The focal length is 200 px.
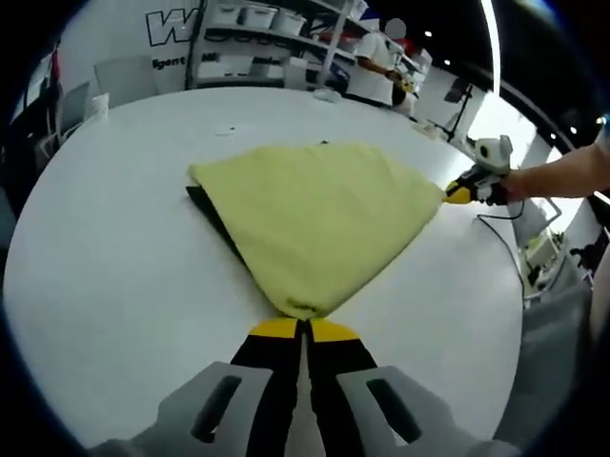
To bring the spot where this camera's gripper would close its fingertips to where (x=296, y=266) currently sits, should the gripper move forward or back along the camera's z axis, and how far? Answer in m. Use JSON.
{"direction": "forward", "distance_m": 0.021}

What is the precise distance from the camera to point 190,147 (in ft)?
0.793

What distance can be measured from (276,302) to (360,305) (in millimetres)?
64

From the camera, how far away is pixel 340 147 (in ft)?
1.086

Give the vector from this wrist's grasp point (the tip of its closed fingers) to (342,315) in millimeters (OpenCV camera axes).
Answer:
(26, 11, 8)

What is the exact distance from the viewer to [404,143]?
1.937 feet

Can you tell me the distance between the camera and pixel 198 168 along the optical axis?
19.8 cm

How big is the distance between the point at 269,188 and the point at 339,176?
0.333 feet

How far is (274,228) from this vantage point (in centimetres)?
16.5

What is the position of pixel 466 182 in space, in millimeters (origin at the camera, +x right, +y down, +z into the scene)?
(299, -88, 293)

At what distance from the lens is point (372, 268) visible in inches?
6.49

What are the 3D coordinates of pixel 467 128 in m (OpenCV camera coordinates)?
(3.924, -2.494, 3.405)

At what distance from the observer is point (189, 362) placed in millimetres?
84

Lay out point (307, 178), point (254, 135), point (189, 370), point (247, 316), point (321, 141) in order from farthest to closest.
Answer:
point (321, 141) > point (254, 135) > point (307, 178) > point (247, 316) > point (189, 370)

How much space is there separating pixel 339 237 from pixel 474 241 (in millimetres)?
274

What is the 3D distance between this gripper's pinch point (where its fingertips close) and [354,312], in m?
0.039

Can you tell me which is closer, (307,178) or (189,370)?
(189,370)

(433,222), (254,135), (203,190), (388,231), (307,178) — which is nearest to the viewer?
(203,190)

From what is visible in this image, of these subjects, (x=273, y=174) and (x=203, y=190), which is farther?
(x=273, y=174)

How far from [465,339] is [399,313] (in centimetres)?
9.2

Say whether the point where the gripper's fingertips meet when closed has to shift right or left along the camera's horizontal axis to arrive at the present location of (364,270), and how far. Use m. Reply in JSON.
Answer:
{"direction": "right", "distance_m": 0.048}

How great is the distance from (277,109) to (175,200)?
1.392ft

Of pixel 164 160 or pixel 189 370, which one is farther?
pixel 164 160

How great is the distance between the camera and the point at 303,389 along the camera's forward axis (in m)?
0.091

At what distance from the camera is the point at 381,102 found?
1309 millimetres

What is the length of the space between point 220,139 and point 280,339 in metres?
0.300

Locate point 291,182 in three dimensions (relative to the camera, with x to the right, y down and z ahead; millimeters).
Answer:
(-20, -51, 218)
